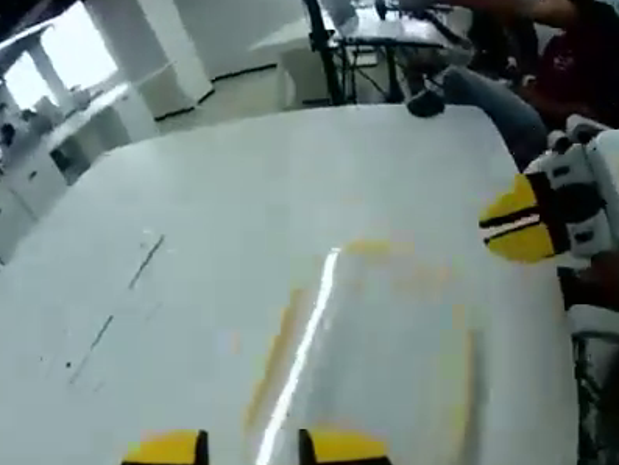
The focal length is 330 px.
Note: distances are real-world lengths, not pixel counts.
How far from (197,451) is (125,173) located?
34.25 inches

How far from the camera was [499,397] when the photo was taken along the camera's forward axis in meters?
0.22

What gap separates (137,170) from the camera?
0.76 m

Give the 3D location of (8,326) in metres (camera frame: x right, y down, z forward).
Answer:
(-0.569, 0.163, 0.412)

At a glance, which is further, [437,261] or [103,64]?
[103,64]

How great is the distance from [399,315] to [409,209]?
161 mm

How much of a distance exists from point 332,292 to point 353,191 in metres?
0.18

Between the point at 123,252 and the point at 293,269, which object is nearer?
the point at 293,269

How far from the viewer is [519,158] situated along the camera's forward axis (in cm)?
84.8

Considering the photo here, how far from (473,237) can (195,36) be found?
5.08 m

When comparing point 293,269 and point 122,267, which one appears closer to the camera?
point 293,269

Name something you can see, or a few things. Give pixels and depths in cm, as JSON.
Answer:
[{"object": "storage box", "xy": [373, 350], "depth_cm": 28.0}, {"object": "white table", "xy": [53, 420], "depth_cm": 25.8}]

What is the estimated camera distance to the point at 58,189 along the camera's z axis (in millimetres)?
1884

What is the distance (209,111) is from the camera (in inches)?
143.40

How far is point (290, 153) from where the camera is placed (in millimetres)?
600

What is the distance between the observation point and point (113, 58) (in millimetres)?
3494

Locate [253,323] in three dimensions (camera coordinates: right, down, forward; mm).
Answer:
(-57, 94, 329)

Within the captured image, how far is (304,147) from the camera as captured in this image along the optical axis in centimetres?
60.5
